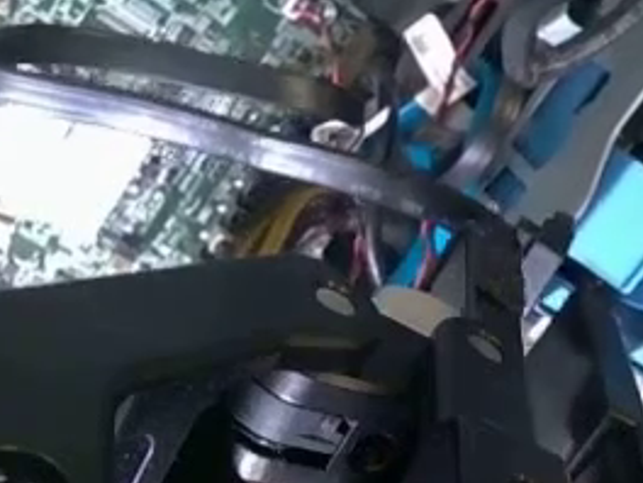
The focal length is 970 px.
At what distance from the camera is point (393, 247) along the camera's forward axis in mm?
271

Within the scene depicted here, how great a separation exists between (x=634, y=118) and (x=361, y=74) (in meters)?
0.12

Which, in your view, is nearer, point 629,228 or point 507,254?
point 507,254

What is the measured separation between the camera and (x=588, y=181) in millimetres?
216

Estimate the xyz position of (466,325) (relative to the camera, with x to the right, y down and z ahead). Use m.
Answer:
(0.019, 0.011, 0.122)

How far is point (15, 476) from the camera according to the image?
7.4 centimetres

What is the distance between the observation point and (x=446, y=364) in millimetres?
111

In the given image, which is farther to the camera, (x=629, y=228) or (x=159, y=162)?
(x=159, y=162)

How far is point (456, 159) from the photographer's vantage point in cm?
24.0

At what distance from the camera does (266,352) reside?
0.10 metres

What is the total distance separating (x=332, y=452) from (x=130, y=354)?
0.03 m

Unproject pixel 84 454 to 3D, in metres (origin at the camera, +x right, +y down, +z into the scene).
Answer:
(-0.018, 0.016, 0.076)

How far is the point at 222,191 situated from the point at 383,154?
88 mm

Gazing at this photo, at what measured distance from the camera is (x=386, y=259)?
0.891ft

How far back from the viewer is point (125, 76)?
0.626 ft

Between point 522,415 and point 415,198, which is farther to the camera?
point 415,198

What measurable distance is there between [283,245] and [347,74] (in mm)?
74
